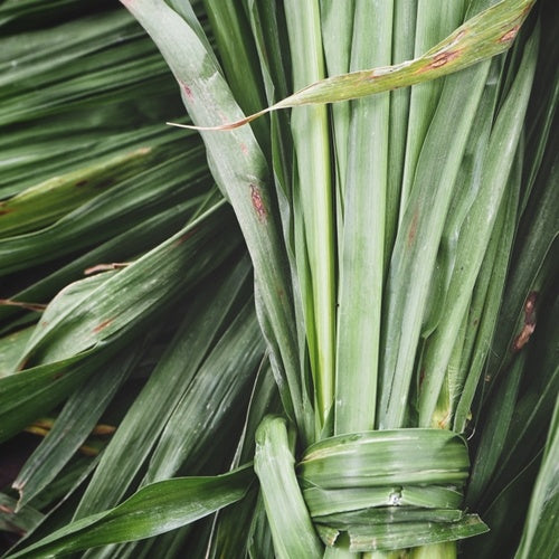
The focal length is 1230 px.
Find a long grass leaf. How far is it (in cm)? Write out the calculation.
Location: (476, 231)
Endpoints: (419, 423), (537, 34)
Span in pixels = √((537 - 419)² + (423 - 34)²) = 407 px
Real span ≈ 20.3 cm
Distance = focal length × real span / span in pixels = 1230 × 20.3 / 407 = 61.3 cm
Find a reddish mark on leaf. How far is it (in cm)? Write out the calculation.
Location: (527, 323)
Endpoints: (515, 352), (534, 291)
Span in pixels = √((534 - 515)² + (352 - 291)²) = 64 px
Real span ≈ 3.4 cm
Distance = focal length × real span / span in pixels = 1230 × 3.4 / 64 = 65.3 cm
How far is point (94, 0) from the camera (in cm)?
76.9
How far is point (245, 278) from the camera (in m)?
0.743
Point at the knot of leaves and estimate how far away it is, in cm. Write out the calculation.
Location: (385, 489)
Endpoints: (262, 489), (463, 489)
Span in pixels = 463 - 262 = 201 px
Real span ≈ 9.6 cm
Distance = focal length × real span / span in pixels = 1230 × 9.6 / 201 = 58.7 cm
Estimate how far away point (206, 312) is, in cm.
74.1
